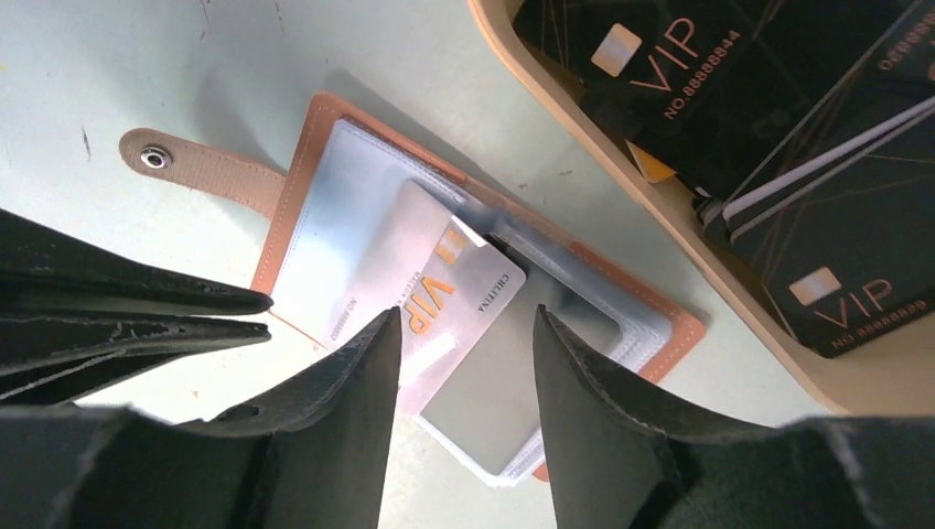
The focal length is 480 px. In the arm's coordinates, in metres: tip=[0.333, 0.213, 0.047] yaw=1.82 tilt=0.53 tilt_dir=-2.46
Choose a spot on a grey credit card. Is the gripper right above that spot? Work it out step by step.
Grey credit card: at (433, 270)
Where the gripper would land: (480, 289)
Offset right in the image ≈ -0.019 m
Offset up in the image ≈ 0.004 m
Image right, in the arm's axes = (cos(yaw), sin(yaw)) = (cos(1.82), sin(1.82)) = (-0.247, 0.969)
Image up, in the arm's axes = (-sin(yaw), cos(yaw)) = (-0.969, -0.247)
Move = offset right × image right + offset up × image up = -0.019 × (-0.247, 0.969) + 0.004 × (-0.969, -0.247) = (0.001, -0.019) m
Target = tip + move = (0.333, 0.213) + (0.001, -0.019) = (0.334, 0.194) m
Length of the move = √(0.001² + (-0.019)²) = 0.019 m
Lined up (within 0.02 m)? 0.019 < 0.02, so yes
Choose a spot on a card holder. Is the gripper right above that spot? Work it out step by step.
Card holder: at (322, 203)
Where the gripper would land: (480, 289)
Offset right in the image ≈ -0.061 m
Offset up in the image ≈ 0.026 m
Image right, in the arm's axes = (cos(yaw), sin(yaw)) = (cos(1.82), sin(1.82)) = (-0.247, 0.969)
Image up, in the arm's axes = (-sin(yaw), cos(yaw)) = (-0.969, -0.247)
Move = offset right × image right + offset up × image up = -0.061 × (-0.247, 0.969) + 0.026 × (-0.969, -0.247) = (-0.010, -0.066) m
Target = tip + move = (0.333, 0.213) + (-0.010, -0.066) = (0.323, 0.147) m
Length of the move = √((-0.010)² + (-0.066)²) = 0.067 m
Lined up (within 0.02 m)? 0.067 ≥ 0.02, so no
